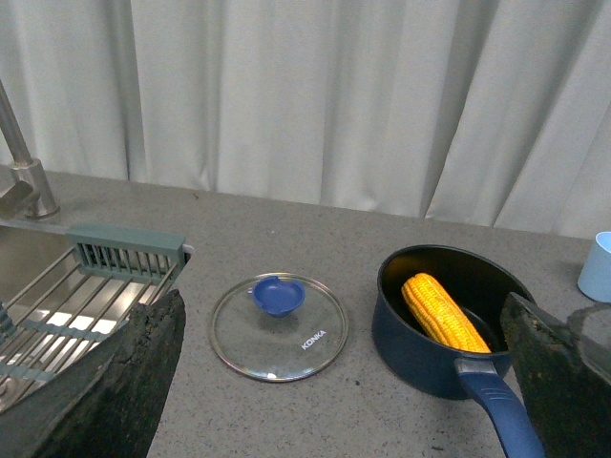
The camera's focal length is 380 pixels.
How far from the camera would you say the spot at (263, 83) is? 62.2 cm
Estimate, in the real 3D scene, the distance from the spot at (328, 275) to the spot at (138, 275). 32.0 cm
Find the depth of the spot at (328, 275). 55.9 cm
